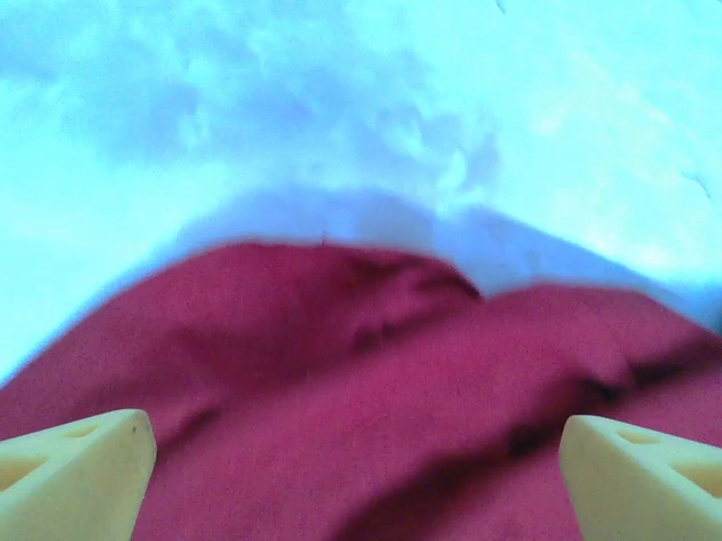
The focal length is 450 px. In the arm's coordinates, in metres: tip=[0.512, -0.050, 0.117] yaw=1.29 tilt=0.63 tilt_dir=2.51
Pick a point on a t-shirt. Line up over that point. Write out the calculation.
T-shirt: at (372, 395)
Spot straight below the gripper: (303, 388)
Error right in the image ≈ 0.028 m
Error up in the image ≈ -0.003 m
Image right, in the arm's axes = (cos(yaw), sin(yaw)) = (cos(1.29), sin(1.29)) = (0.277, 0.961)
Image up, in the arm's axes = (-sin(yaw), cos(yaw)) = (-0.961, 0.277)
Move = error right × image right + error up × image up = 0.028 × (0.277, 0.961) + (-0.003) × (-0.961, 0.277) = (0.011, 0.026) m
Goal = tip + move = (0.512, -0.050) + (0.011, 0.026) = (0.523, -0.024) m
Distance to move = √(0.011² + 0.026²) = 0.028 m
Lined up before moving (within 0.02 m)? 0.028 ≥ 0.02, so no
